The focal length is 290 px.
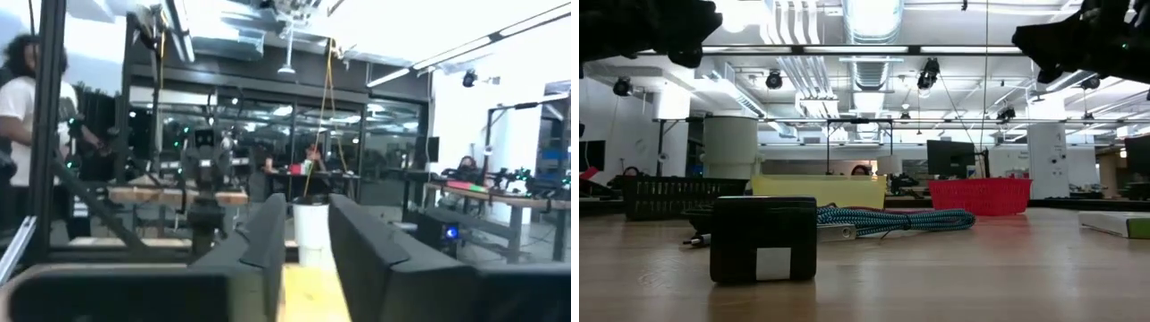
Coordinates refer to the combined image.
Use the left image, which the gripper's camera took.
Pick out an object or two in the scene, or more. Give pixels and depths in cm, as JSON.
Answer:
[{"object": "person", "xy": [18, 116], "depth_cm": 158.2}]

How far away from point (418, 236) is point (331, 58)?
3068mm

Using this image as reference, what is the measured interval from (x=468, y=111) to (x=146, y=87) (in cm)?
474.0

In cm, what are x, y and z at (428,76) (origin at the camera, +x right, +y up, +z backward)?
(251.3, 146.4, -504.9)

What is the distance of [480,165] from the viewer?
3550mm

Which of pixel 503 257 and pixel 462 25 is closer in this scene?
pixel 503 257

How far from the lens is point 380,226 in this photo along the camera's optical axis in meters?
0.079

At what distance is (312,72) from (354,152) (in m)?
1.502

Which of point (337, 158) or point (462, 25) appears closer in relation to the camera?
point (462, 25)

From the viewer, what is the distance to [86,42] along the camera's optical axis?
122.92 inches

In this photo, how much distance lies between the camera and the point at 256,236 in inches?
2.82

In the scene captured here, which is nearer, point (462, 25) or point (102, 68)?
point (102, 68)

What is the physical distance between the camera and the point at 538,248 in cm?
277.8

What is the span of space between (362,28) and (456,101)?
1.945 metres

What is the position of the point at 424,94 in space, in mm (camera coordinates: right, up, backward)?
(2427, 1149, -5039)

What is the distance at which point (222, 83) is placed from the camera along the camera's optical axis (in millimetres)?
4546

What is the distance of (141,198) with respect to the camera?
5.388 ft

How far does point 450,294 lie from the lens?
1.70 inches
